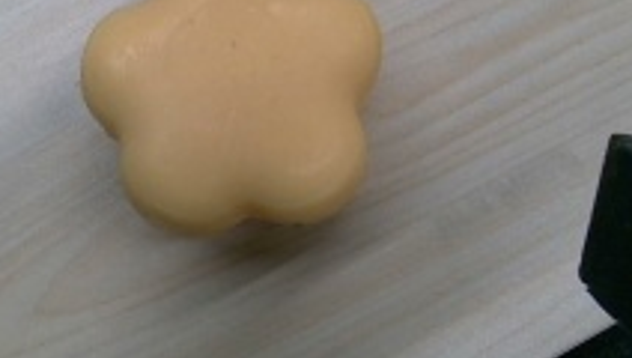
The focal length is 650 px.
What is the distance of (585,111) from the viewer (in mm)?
167

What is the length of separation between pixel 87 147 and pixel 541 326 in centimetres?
11.7

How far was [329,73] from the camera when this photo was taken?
5.11 inches

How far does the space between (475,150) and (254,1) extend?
68mm

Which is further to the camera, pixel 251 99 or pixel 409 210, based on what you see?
pixel 409 210

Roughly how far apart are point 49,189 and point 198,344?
0.176ft

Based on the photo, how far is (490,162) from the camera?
164mm

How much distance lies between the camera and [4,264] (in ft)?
0.503

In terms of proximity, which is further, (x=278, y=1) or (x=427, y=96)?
(x=427, y=96)

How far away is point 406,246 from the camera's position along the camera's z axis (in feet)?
0.527

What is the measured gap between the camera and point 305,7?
0.429 ft

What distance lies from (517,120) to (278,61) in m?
0.068

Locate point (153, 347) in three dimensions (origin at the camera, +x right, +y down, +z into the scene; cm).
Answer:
(-4.0, 4.1, 15.4)

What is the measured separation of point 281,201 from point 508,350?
7.0cm

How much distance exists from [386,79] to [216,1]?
0.053 meters

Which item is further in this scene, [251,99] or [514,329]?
[514,329]

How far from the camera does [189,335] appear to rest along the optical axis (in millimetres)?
155

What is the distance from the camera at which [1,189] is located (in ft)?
0.509

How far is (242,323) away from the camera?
0.156 metres

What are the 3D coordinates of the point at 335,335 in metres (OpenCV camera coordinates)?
(0.004, 0.037, 0.157)

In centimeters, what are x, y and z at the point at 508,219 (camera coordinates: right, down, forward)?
(4.5, 0.9, 16.3)
